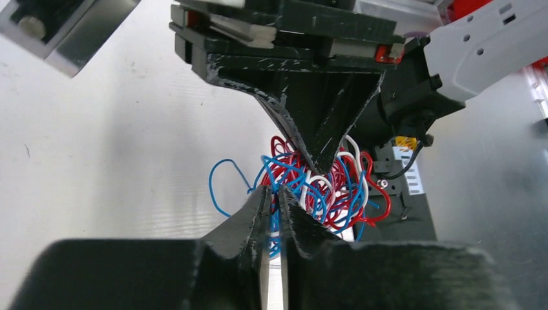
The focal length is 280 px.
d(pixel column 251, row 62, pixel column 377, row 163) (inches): 12.4
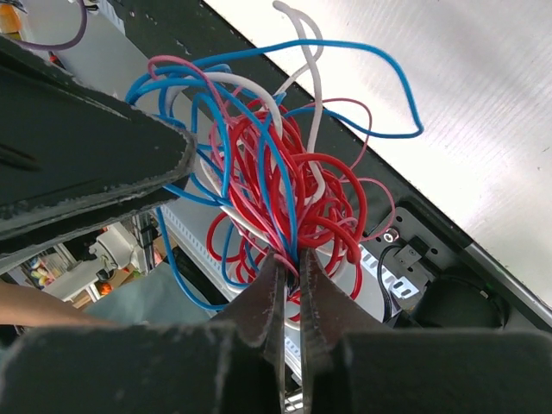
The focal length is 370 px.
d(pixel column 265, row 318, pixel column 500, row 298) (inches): 11.0
